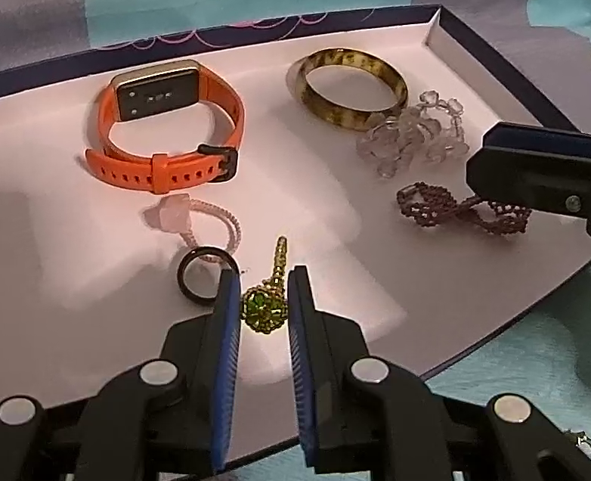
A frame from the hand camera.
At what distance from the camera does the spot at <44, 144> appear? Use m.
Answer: Roughly 0.190 m.
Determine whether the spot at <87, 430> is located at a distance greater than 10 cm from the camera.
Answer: No.
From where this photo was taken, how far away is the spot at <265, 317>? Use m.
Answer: Roughly 0.133 m.
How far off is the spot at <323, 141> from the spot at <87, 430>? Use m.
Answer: Roughly 0.179 m.
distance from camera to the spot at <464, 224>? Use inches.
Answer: Roughly 8.1 in.
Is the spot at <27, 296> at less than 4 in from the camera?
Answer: No.
